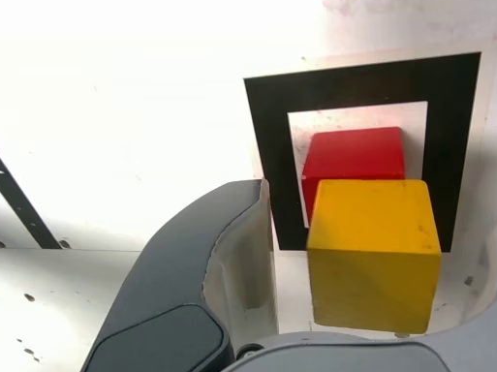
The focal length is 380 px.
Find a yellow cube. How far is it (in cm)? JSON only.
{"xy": [374, 242], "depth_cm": 11.8}
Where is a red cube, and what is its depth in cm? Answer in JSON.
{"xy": [360, 154], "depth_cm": 15.8}
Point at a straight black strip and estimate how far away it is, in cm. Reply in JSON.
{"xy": [16, 201], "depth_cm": 26.0}
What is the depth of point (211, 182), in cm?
21.3
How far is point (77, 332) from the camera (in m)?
0.362
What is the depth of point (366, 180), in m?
0.144
